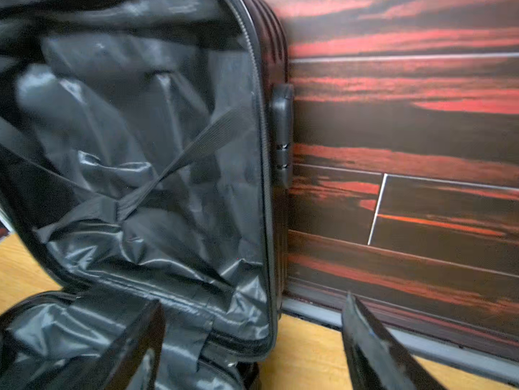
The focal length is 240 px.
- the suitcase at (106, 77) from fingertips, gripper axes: Left: 16 cm, up: 5 cm, forward: 23 cm
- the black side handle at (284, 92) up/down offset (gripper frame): Up: 6 cm
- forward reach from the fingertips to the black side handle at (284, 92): 12 cm
